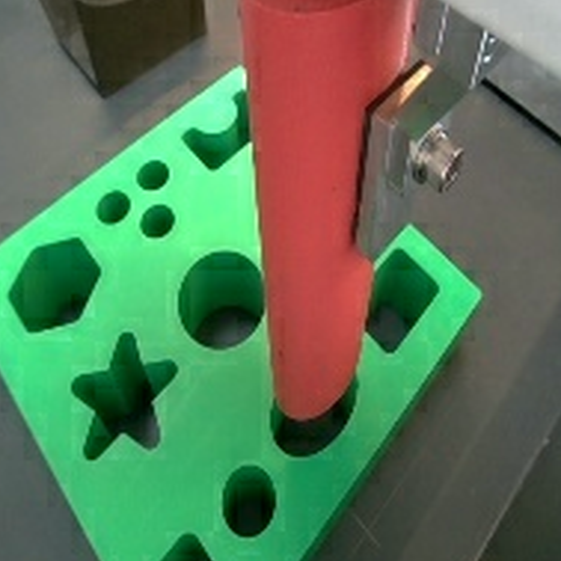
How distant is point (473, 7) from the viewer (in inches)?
2.76

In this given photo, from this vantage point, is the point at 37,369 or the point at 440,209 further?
the point at 440,209

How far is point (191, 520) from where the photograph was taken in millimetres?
228

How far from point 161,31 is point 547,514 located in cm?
41.9

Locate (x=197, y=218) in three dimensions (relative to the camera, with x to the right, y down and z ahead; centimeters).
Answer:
(-5.4, -3.1, 30.8)

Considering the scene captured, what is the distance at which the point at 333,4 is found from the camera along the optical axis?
9.7 cm

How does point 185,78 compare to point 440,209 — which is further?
point 185,78

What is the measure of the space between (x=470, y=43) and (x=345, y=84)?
2.8cm

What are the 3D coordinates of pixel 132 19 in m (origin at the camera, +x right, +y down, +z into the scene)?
(-0.130, -0.172, 0.410)

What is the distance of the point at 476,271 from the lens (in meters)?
0.35

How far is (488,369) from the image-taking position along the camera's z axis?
1.037ft

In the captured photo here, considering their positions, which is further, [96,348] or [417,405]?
[417,405]

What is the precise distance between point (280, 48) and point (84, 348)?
0.683ft

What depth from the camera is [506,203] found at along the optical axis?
38.0 centimetres

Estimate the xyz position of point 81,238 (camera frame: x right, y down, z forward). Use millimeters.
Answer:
(-126, -20, 300)

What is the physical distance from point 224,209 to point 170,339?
7.8 centimetres

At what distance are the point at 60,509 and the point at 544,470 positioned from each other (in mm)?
290

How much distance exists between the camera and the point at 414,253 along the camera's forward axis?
0.30 meters

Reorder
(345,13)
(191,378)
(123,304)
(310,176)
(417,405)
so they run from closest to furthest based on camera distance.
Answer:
1. (345,13)
2. (310,176)
3. (191,378)
4. (123,304)
5. (417,405)

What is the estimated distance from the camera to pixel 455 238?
364 mm

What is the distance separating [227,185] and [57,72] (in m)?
0.24

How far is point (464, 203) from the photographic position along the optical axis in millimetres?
380

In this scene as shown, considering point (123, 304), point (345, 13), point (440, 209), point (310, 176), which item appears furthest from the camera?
point (440, 209)
